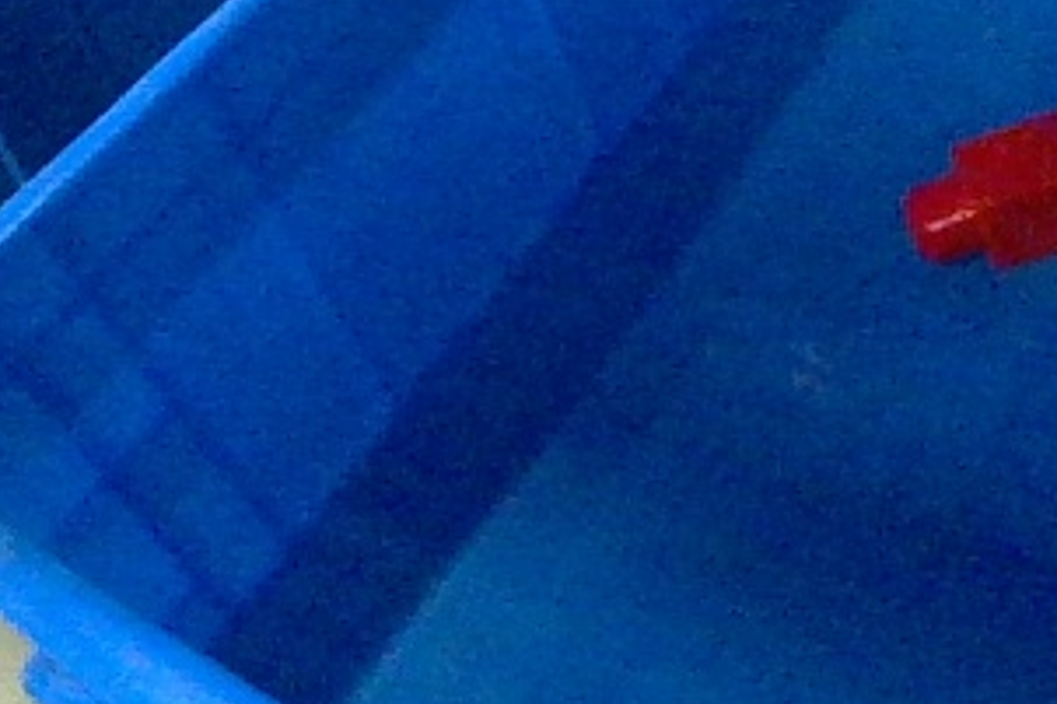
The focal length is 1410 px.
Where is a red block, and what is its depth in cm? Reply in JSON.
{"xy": [1013, 194], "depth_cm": 43.1}
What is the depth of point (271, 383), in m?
0.45
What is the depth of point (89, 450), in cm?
39.9
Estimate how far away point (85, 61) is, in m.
0.70
